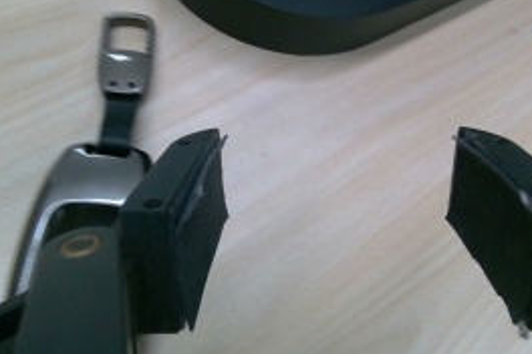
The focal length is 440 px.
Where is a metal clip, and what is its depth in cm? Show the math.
Pixel: (125, 67)
Endpoints: (102, 52), (152, 56)
Size in pixels = √((152 - 102)² + (56 - 52)²) = 50 px
Actual size ≈ 1.9 cm
Depth = focal length · actual size / size in pixels = 440 · 1.9 / 50 = 16.7 cm
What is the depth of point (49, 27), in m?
0.18
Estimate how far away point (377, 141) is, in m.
0.20
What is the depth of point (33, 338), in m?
0.05
